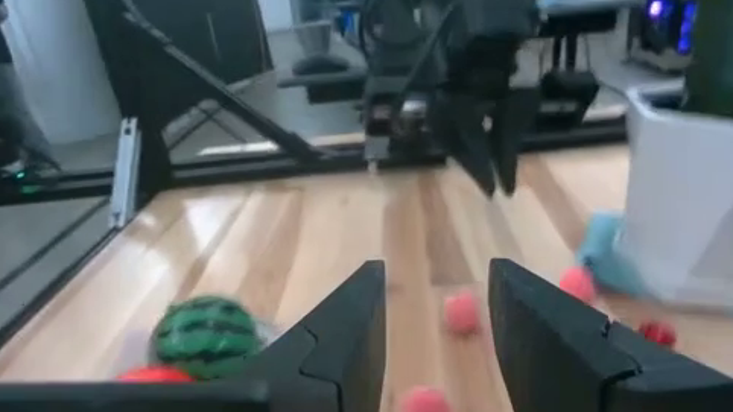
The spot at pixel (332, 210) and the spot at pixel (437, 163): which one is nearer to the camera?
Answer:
the spot at pixel (332, 210)
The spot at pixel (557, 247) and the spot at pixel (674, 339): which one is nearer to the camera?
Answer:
the spot at pixel (674, 339)
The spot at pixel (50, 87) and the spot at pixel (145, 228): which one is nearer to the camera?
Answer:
the spot at pixel (145, 228)
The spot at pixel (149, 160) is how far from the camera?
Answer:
0.695 m
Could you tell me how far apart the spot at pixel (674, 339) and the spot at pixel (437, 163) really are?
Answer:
0.407 m
